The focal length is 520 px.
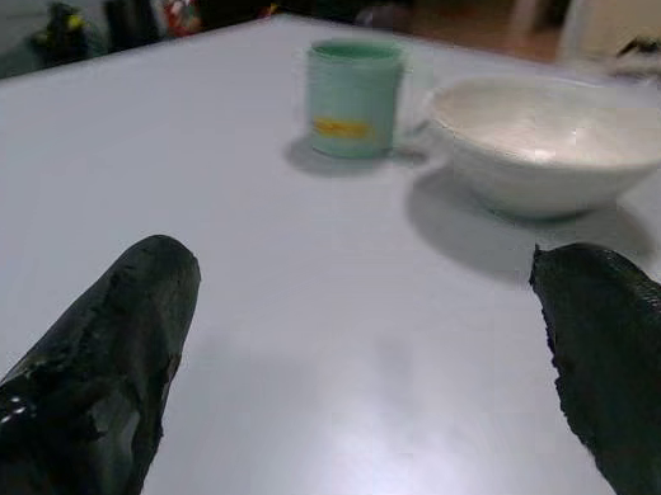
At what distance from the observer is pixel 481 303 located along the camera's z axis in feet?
0.939

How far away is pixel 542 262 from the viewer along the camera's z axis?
9.8 cm

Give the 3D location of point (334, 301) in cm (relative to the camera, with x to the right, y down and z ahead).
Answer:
(0.2, 3.0, 28.6)

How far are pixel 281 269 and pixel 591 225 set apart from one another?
21.5 cm

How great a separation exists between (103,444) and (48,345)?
0.014 meters

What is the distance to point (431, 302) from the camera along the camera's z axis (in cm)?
28.7

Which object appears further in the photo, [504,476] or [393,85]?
[393,85]

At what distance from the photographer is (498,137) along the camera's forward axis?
0.416 meters

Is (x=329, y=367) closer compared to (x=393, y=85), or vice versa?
(x=329, y=367)

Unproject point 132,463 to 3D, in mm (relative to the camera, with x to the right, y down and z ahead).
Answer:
(-27, 29, 71)

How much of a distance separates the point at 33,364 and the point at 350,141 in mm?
376

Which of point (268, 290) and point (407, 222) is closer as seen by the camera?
point (268, 290)

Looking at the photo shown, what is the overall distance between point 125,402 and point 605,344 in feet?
0.226

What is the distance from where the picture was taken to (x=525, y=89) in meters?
0.421

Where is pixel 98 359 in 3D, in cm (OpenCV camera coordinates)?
(-2.9, 1.4, 6.5)

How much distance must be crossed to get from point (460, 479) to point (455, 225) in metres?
0.183

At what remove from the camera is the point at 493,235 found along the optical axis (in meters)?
0.341

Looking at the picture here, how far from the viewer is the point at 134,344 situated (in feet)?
0.235

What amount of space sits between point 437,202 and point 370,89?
10.6 centimetres

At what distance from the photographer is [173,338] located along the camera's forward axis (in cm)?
8.8

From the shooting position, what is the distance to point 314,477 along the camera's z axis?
0.205 m

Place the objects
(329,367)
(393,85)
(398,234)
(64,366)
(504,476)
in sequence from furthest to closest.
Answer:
(393,85), (398,234), (329,367), (504,476), (64,366)

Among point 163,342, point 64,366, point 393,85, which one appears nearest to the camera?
point 64,366
